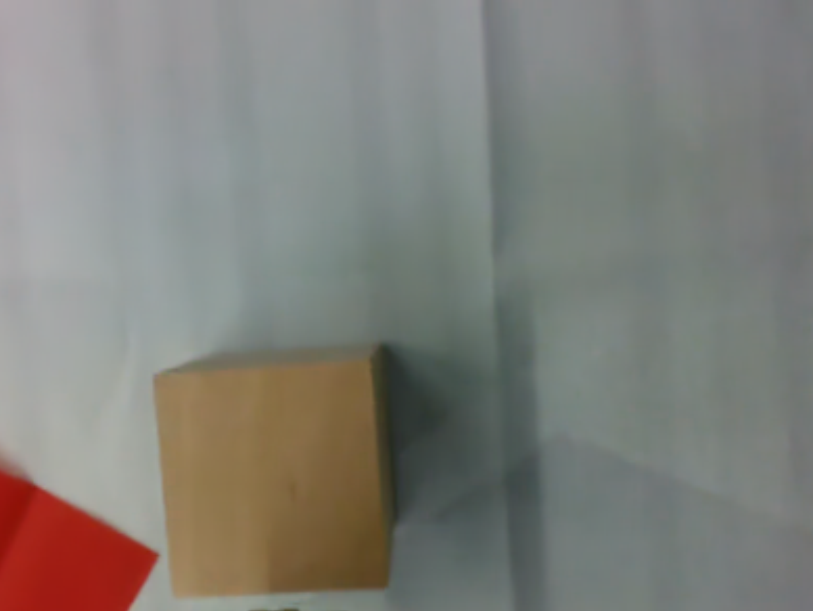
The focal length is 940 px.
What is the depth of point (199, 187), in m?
0.30
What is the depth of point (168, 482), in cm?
25.0
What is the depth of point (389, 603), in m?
0.30
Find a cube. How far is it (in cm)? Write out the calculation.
Position in the image: (272, 417)
Endpoints: (267, 355), (284, 590)
Span in the image = sqrt((284 - 267)**2 + (590 - 355)**2) = 236 px
True span ~ 6.3 cm
Distance = focal length * true span / span in the image = 940 * 6.3 / 236 = 25.1 cm
